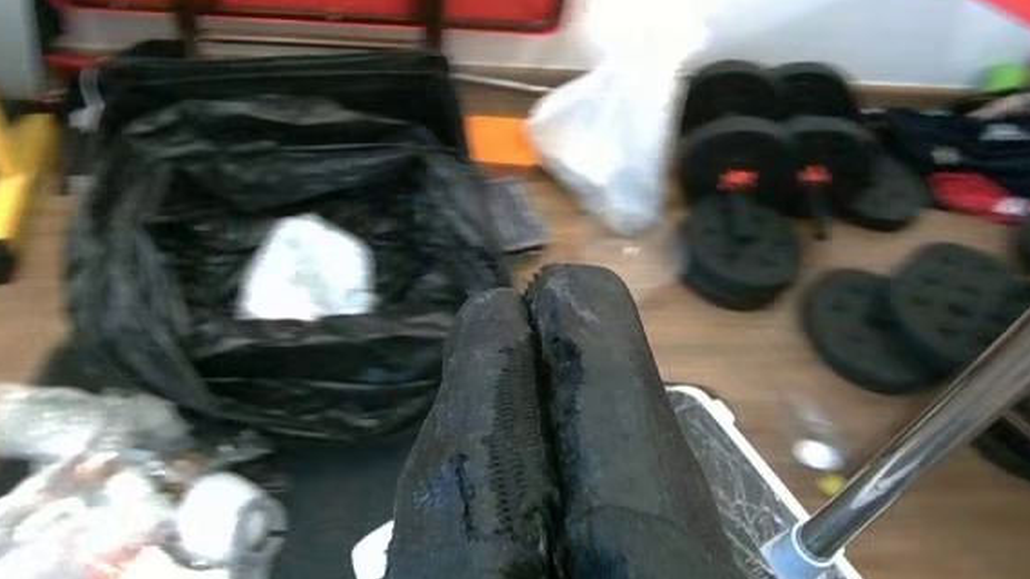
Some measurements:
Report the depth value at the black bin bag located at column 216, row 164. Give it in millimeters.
961 mm

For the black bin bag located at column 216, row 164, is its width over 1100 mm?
nope

